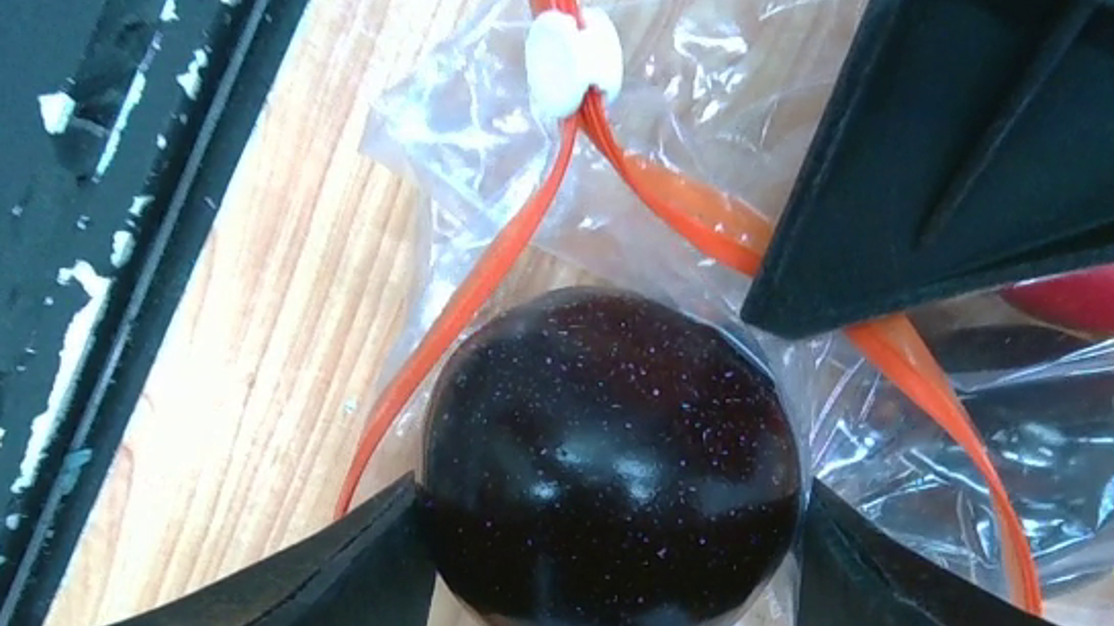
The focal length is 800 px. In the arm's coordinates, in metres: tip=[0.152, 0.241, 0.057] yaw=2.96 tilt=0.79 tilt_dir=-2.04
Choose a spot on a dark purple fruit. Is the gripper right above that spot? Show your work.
Dark purple fruit: at (616, 483)
Spot straight below the gripper: (613, 496)
Error right in the image ≈ -0.008 m
Error up in the image ≈ 0.010 m
Image right, in the arm's axes = (cos(yaw), sin(yaw)) = (cos(2.96), sin(2.96)) = (-0.984, 0.181)
Image up, in the arm's axes = (-sin(yaw), cos(yaw)) = (-0.181, -0.984)
Move = error right × image right + error up × image up = -0.008 × (-0.984, 0.181) + 0.010 × (-0.181, -0.984) = (0.006, -0.011) m
Goal = tip + move = (0.152, 0.241) + (0.006, -0.011) = (0.158, 0.230) m
Distance to move = √(0.006² + (-0.011)²) = 0.013 m
Lined up (within 0.02 m)? 0.013 < 0.02, so yes
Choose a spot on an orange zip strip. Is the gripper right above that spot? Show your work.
Orange zip strip: at (720, 224)
Spot straight below the gripper: (613, 496)
Error right in the image ≈ 0.020 m
Error up in the image ≈ 0.050 m
Image right, in the arm's axes = (cos(yaw), sin(yaw)) = (cos(2.96), sin(2.96)) = (-0.984, 0.181)
Image up, in the arm's axes = (-sin(yaw), cos(yaw)) = (-0.181, -0.984)
Move = error right × image right + error up × image up = 0.020 × (-0.984, 0.181) + 0.050 × (-0.181, -0.984) = (-0.029, -0.046) m
Goal = tip + move = (0.152, 0.241) + (-0.029, -0.046) = (0.123, 0.195) m
Distance to move = √((-0.029)² + (-0.046)²) = 0.054 m
Lined up (within 0.02 m)? 0.054 ≥ 0.02, so no
